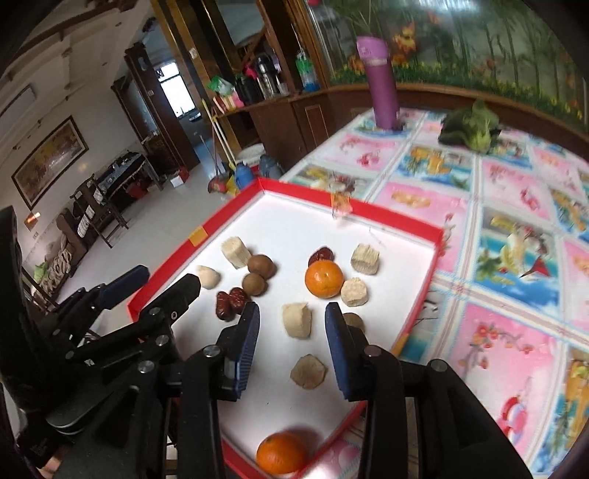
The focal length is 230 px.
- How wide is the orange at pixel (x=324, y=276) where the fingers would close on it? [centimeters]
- 3.2 cm.
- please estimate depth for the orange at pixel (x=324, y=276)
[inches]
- 7.2 in.
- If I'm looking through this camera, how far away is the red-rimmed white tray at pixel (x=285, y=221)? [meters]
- 0.281 m.
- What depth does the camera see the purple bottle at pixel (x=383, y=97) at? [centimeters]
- 37.3 cm.
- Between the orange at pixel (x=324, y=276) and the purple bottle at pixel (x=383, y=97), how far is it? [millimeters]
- 426 mm.
